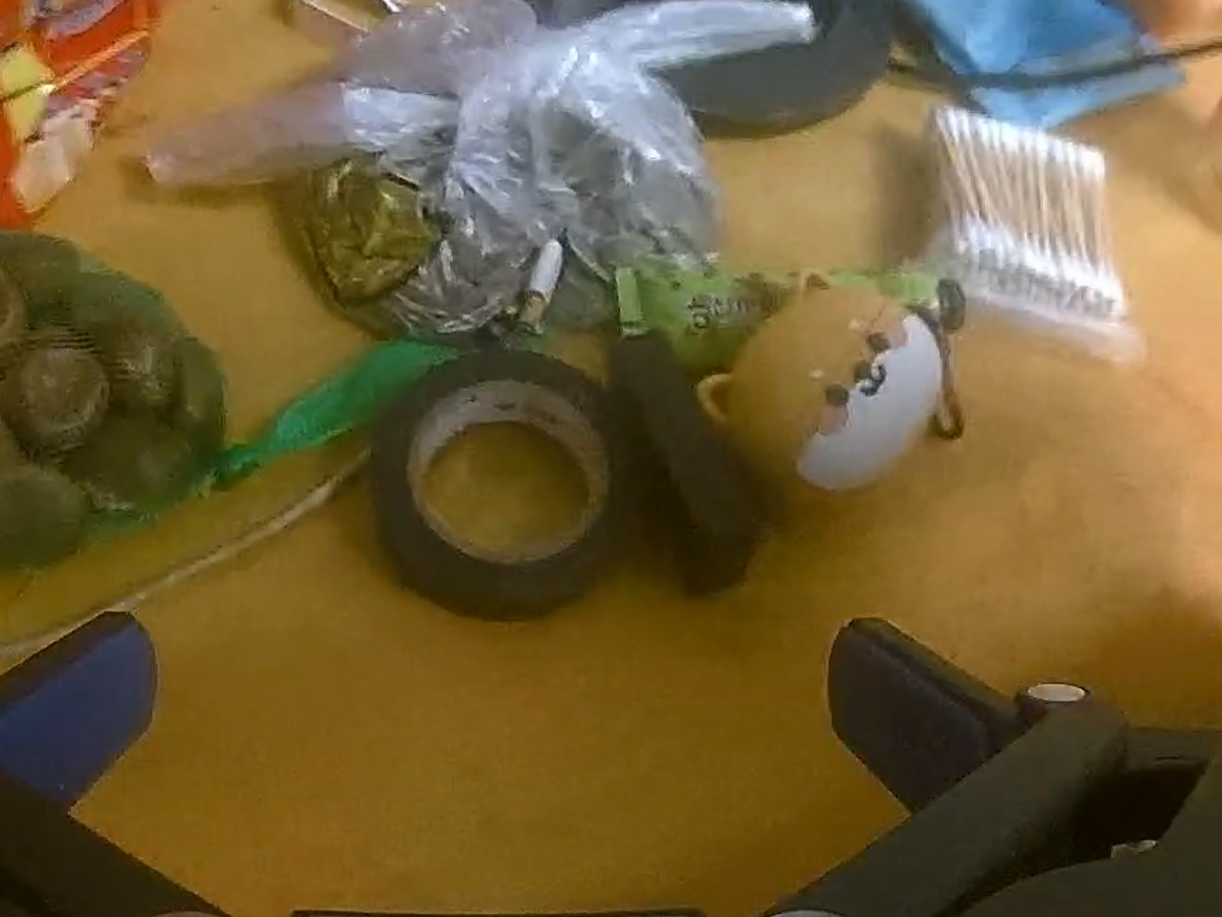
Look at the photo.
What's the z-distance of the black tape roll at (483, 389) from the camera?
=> That's 27.3 centimeters.
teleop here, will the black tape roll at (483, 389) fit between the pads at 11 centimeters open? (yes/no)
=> yes
